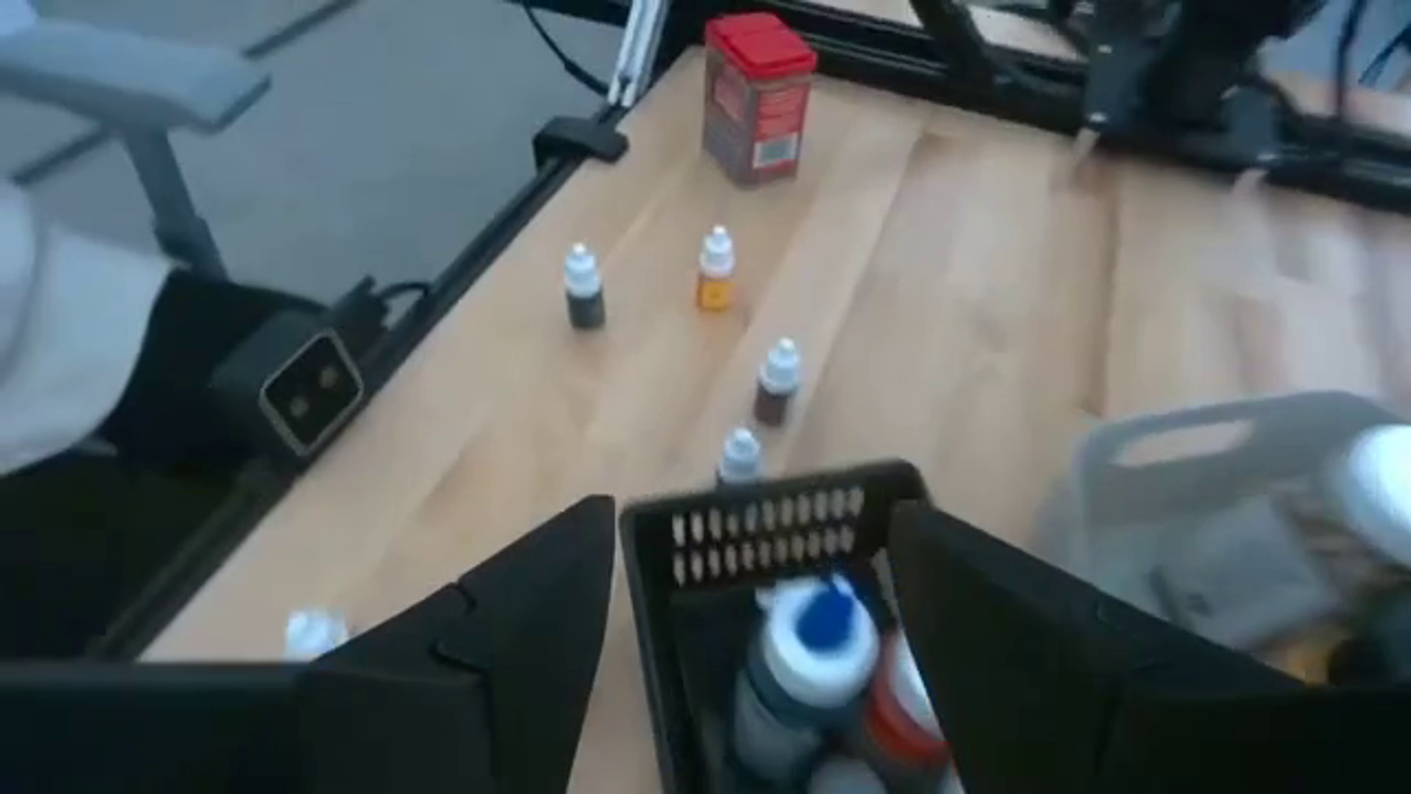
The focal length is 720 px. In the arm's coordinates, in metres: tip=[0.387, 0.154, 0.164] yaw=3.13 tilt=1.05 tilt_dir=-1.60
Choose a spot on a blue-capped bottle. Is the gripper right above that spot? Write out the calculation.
Blue-capped bottle: at (821, 629)
Where the gripper would land: (712, 781)
Offset right in the image ≈ 0.023 m
Offset up in the image ≈ 0.015 m
Image right, in the arm's axes = (cos(yaw), sin(yaw)) = (cos(3.13), sin(3.13)) = (-1.000, 0.012)
Image up, in the arm's axes = (-sin(yaw), cos(yaw)) = (-0.012, -1.000)
Move = offset right * image right + offset up * image up = 0.023 * (-1.000, 0.012) + 0.015 * (-0.012, -1.000) = (-0.023, -0.015) m
New position = tip + move = (0.387, 0.154) + (-0.023, -0.015) = (0.364, 0.139) m
Distance to move = sqrt((-0.023)^2 + (-0.015)^2) = 0.027 m
Lined up (within 0.02 m)? 0.027 >= 0.02, so no
